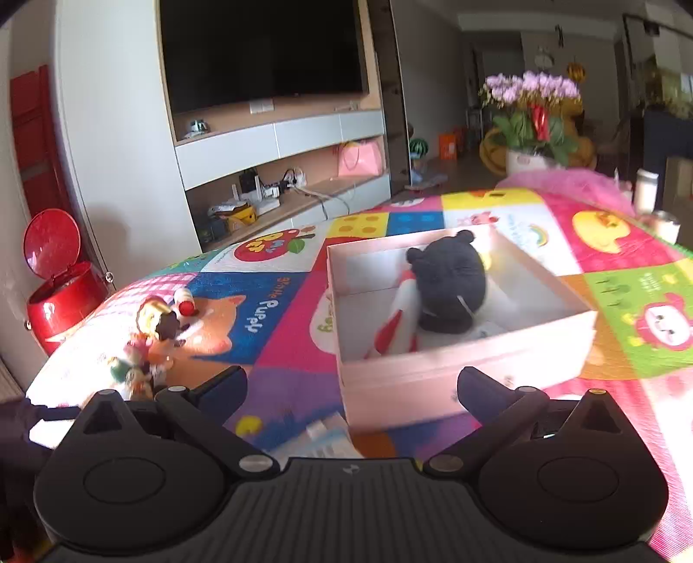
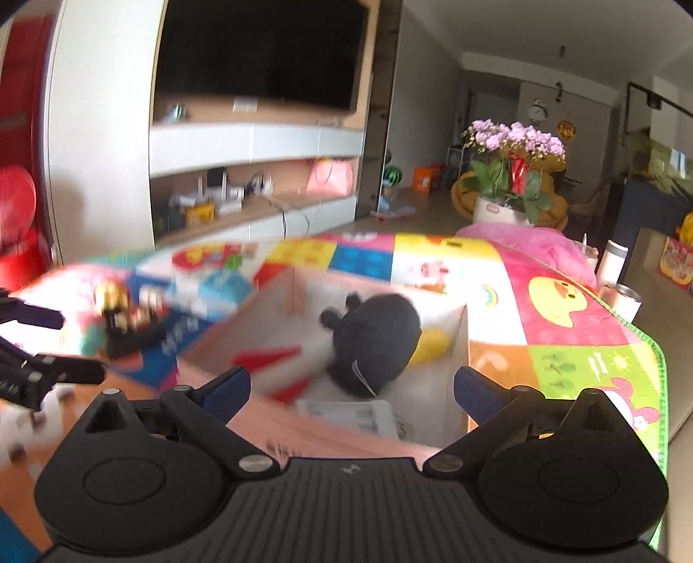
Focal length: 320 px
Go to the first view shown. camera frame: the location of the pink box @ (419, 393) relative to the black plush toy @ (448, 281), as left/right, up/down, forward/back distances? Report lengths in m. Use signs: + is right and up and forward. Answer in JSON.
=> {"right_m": -0.046, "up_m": -0.076, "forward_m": -0.088}
